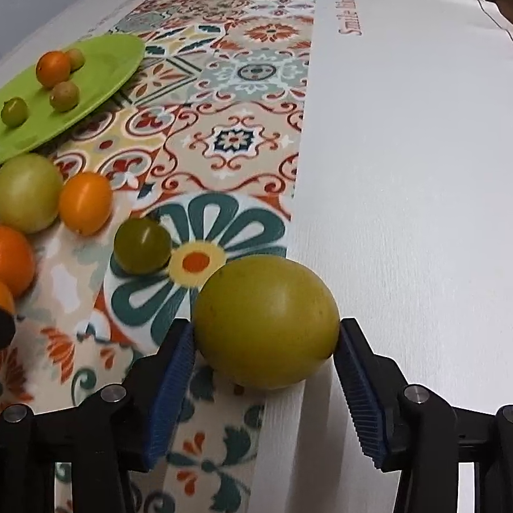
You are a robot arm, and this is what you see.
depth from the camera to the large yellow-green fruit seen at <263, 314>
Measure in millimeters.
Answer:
101 mm
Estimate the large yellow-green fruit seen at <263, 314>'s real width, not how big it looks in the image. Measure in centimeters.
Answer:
4.5 cm
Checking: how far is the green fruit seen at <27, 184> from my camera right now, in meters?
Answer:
0.162 m
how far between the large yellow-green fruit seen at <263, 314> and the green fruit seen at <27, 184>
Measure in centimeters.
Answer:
15.4 cm
